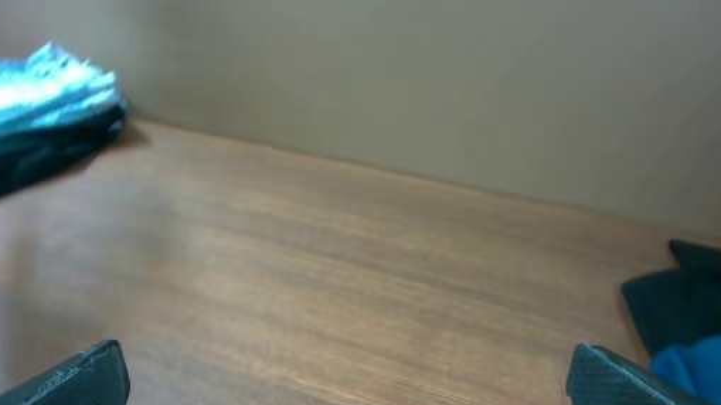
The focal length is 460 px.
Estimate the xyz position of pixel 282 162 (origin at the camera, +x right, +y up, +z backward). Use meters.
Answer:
(-0.107, 0.056, -0.633)

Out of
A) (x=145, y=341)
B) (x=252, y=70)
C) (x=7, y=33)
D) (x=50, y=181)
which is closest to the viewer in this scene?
(x=145, y=341)

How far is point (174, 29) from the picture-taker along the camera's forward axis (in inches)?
25.11

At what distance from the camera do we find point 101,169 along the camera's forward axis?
566 mm

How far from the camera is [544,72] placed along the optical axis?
529 millimetres

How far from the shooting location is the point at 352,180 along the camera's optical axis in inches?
23.79

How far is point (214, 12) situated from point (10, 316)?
1.438ft

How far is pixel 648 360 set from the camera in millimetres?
366

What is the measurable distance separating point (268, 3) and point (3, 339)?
0.458 metres

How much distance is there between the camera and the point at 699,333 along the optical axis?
37.7cm

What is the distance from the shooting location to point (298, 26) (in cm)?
58.6

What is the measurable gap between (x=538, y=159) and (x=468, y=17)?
195 millimetres

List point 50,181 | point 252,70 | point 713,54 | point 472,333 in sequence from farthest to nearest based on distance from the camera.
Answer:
point 252,70
point 50,181
point 713,54
point 472,333

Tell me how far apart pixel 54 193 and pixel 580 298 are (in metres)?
0.560

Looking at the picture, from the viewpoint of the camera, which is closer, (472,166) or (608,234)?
(608,234)

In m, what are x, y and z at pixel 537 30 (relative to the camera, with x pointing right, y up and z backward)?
(0.198, 0.193, -0.510)

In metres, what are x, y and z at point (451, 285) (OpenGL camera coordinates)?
(0.084, -0.076, -0.427)

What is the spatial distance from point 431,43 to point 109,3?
46.5 cm

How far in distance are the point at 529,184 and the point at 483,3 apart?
0.233 meters

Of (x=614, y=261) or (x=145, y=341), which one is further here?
(x=614, y=261)

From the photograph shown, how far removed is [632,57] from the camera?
496 mm

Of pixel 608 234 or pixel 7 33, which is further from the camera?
pixel 7 33

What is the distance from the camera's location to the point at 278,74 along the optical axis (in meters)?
0.625
